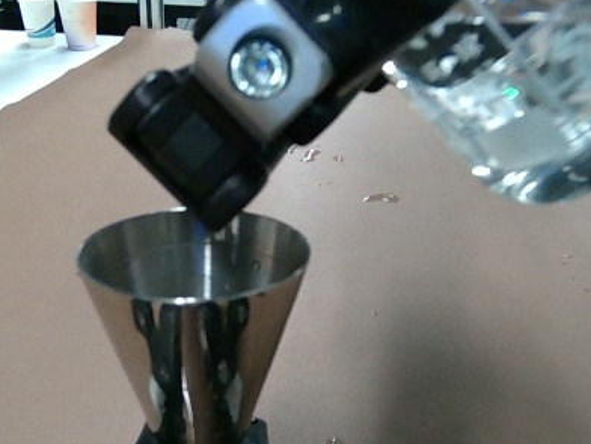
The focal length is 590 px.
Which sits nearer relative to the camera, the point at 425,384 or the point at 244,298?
the point at 244,298

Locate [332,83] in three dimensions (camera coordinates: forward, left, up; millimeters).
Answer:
(122, -7, 28)

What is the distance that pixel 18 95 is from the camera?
31.19 inches

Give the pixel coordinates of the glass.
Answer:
(584, 94)

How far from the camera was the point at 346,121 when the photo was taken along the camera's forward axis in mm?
741

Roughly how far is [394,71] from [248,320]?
3.71 inches

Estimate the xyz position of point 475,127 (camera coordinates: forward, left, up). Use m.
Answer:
(0.169, -0.050, 0.026)

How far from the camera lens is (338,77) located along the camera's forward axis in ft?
0.394

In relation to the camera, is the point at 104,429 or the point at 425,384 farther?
the point at 425,384

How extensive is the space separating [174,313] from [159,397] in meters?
0.022

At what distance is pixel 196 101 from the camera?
0.394ft

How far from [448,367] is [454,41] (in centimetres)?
23.9

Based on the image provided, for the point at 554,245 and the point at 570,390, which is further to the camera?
the point at 554,245

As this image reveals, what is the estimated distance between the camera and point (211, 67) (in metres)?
0.118

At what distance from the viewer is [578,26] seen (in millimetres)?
150

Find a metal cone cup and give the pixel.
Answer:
(193, 292)

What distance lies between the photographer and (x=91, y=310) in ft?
1.215

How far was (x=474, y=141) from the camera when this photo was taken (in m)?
0.172

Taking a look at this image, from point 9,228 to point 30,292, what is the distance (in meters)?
0.099
